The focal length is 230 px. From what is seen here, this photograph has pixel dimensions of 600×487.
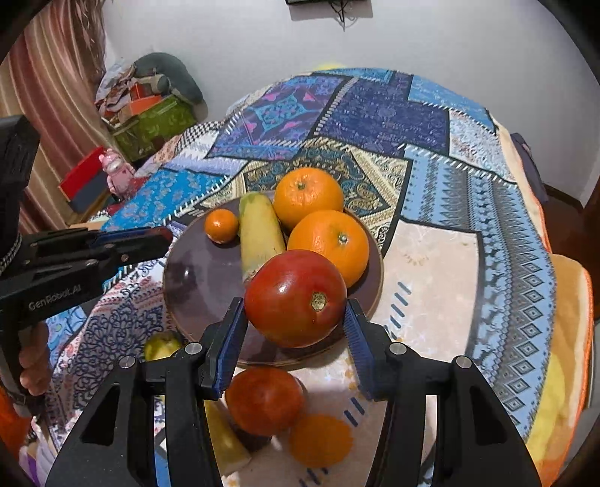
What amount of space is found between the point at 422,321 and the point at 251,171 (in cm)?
29.3

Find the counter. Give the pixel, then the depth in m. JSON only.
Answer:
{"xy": [431, 270], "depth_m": 0.171}

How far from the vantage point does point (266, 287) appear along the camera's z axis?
0.10 m

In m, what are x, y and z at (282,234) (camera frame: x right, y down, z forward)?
(-0.009, -0.012, 0.203)

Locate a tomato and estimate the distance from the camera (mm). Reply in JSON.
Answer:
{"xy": [295, 298], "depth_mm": 96}

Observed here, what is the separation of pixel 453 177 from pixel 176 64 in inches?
62.81

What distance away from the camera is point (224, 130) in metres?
0.41

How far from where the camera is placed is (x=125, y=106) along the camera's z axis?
0.91 meters

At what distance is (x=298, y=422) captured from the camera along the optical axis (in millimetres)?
109

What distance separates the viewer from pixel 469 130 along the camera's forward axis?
26.9 centimetres

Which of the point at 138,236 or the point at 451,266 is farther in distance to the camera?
the point at 451,266

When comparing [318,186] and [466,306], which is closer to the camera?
[466,306]

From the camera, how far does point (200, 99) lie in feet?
4.04

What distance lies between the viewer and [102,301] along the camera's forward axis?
7.58 inches

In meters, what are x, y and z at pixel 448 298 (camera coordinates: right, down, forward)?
(0.123, 0.040, 0.150)

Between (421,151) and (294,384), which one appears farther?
(421,151)

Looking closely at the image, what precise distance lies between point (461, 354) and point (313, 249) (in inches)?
5.42

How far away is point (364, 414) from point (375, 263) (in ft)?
0.39

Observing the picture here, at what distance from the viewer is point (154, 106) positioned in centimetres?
104.1
